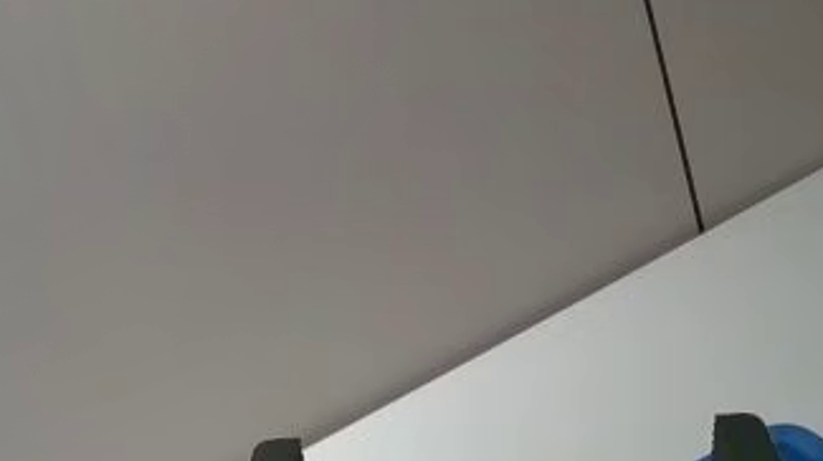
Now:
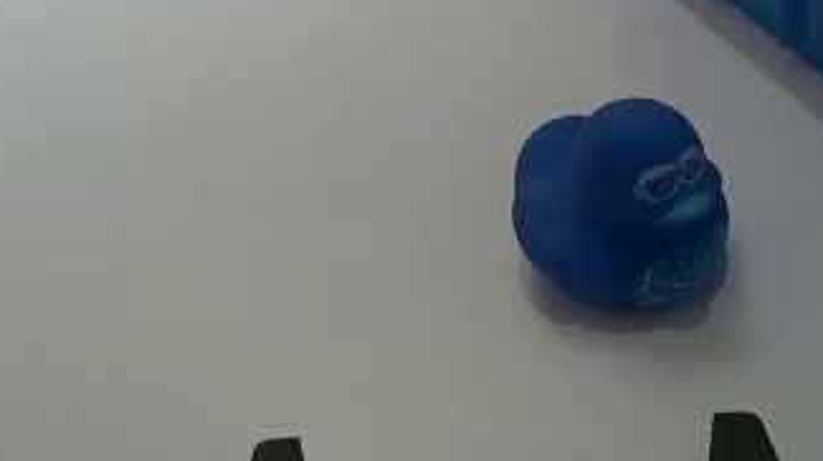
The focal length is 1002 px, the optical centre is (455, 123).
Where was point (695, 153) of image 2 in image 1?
out of view
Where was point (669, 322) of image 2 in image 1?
out of view
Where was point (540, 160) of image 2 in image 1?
out of view
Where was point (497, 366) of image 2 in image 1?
out of view
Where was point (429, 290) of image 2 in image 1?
out of view
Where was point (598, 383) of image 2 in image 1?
out of view
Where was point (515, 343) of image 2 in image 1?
out of view
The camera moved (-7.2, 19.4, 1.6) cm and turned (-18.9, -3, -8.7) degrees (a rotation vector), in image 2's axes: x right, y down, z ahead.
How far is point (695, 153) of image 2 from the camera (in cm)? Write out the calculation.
Match in image 1: out of view, so can't triangulate
Depth ≈ 19.6 cm
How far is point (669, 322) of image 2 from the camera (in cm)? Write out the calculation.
Match in image 1: out of view, so can't triangulate
Depth ≈ 21.5 cm
